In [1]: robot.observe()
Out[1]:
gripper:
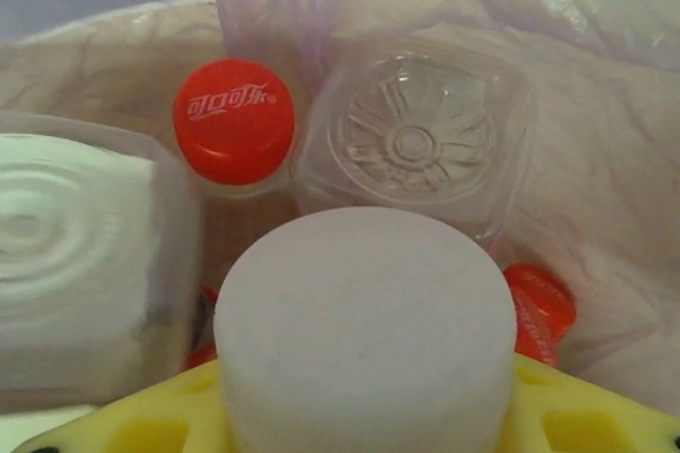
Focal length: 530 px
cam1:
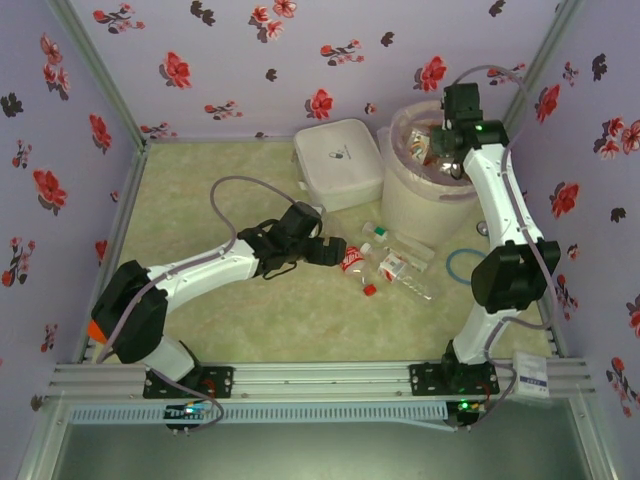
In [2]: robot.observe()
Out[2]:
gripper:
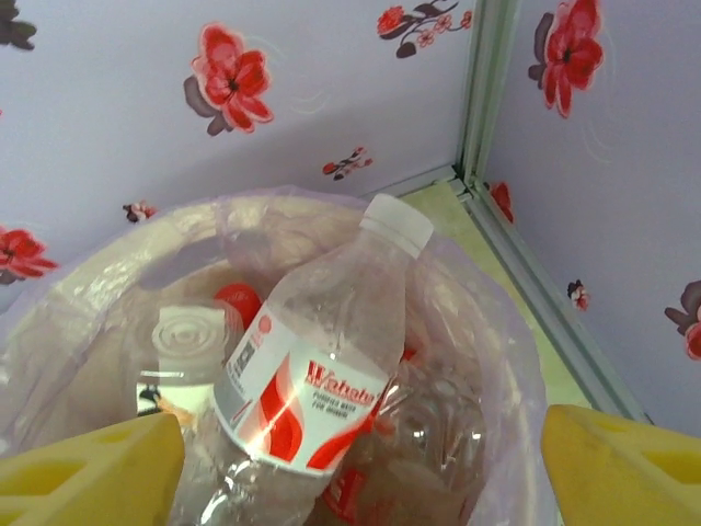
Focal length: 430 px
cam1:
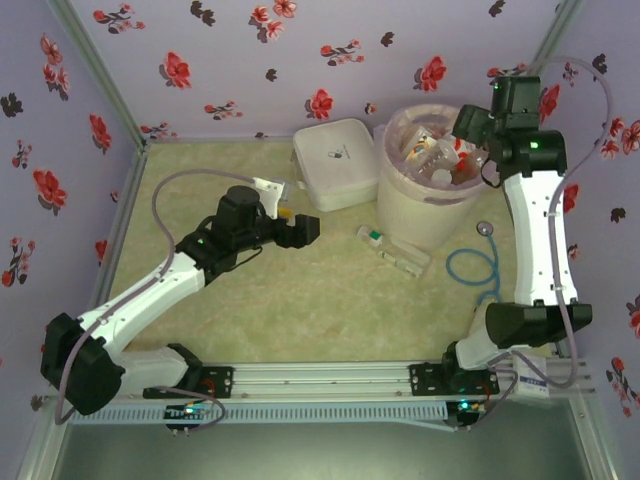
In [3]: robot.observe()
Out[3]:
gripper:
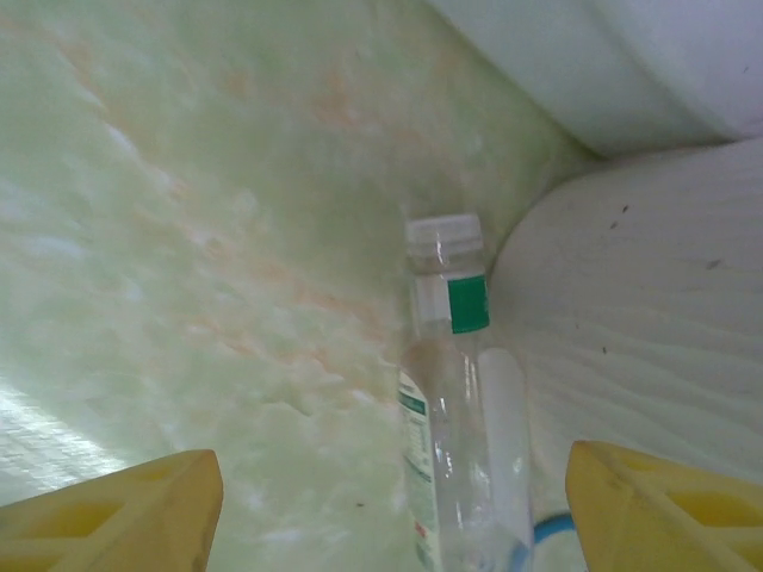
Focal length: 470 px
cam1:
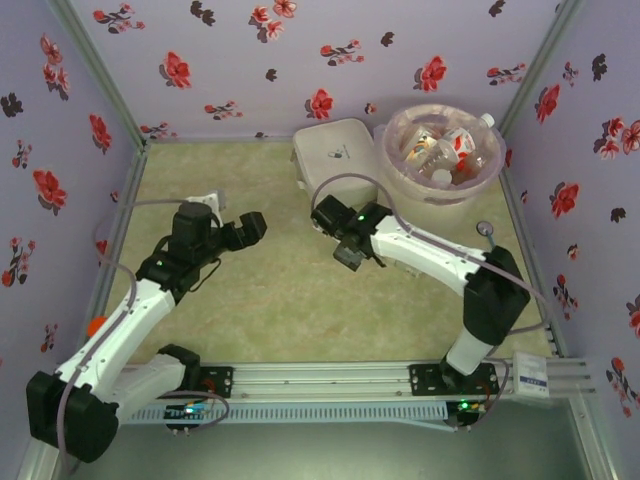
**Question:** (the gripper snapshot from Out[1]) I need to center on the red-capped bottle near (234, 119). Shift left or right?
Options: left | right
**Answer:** left

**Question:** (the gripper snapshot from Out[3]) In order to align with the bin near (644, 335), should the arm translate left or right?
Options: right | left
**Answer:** right

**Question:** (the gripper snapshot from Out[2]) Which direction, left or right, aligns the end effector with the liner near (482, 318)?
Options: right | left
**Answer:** right

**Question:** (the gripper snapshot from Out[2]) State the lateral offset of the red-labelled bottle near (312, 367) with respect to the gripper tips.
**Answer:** 18 millimeters to the left

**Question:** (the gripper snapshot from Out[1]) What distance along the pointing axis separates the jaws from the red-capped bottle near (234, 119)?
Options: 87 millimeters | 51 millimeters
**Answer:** 51 millimeters

